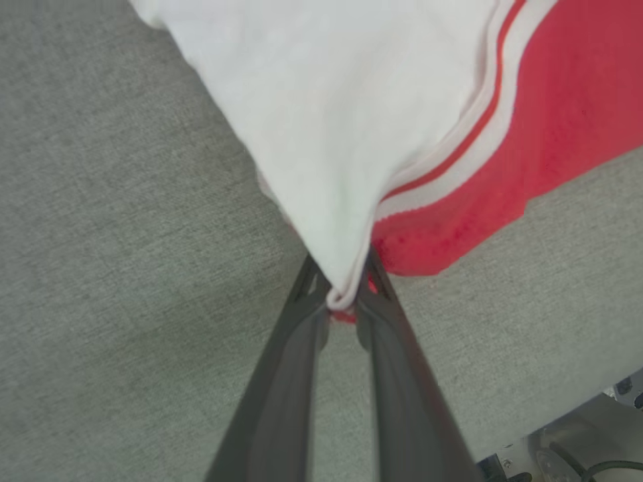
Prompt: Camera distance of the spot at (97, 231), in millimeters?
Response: 105 millimeters

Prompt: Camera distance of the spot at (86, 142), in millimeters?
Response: 99 millimeters

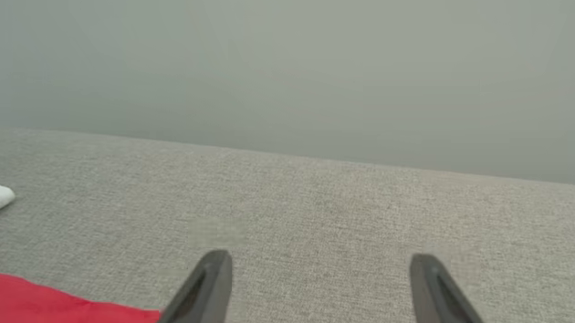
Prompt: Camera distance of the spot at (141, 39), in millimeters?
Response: 506 millimeters

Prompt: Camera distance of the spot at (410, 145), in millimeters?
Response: 481 millimeters

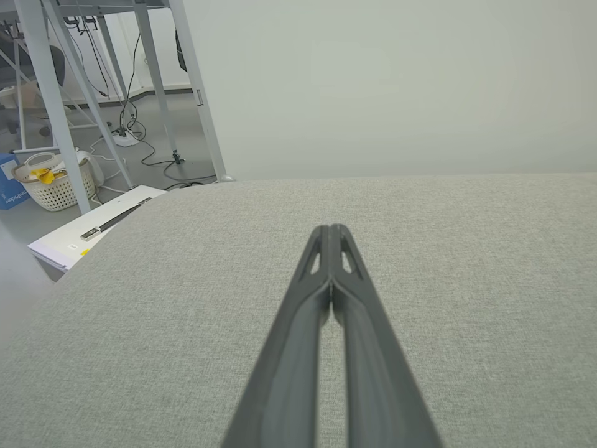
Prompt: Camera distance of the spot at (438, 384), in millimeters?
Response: 185 millimeters

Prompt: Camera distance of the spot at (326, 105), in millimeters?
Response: 616 millimeters

